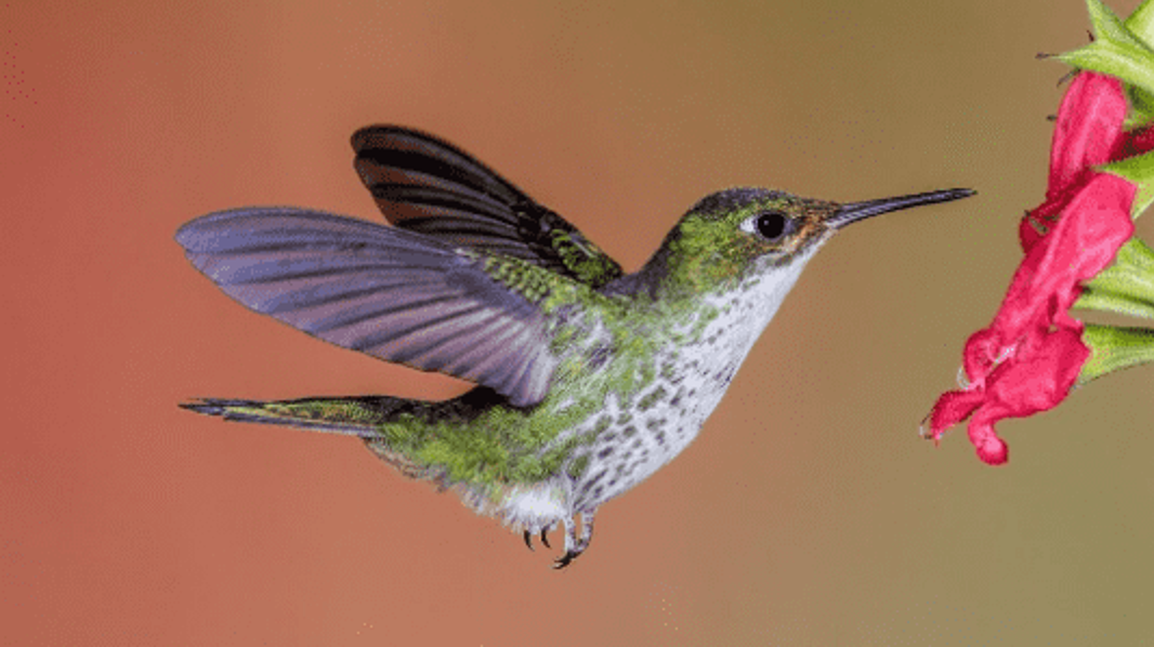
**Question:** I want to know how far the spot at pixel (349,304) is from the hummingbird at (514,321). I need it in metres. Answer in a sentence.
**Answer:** That's roughly 0.022 metres.

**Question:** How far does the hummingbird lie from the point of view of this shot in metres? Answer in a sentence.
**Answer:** I'd say 0.231 metres.

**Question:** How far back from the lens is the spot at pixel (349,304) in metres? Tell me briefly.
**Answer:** Close to 0.216 metres.

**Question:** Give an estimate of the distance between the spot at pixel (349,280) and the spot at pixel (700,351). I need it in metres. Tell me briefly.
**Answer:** Close to 0.039 metres.

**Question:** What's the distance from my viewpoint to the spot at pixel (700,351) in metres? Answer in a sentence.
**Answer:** The spot at pixel (700,351) sits about 0.227 metres away.

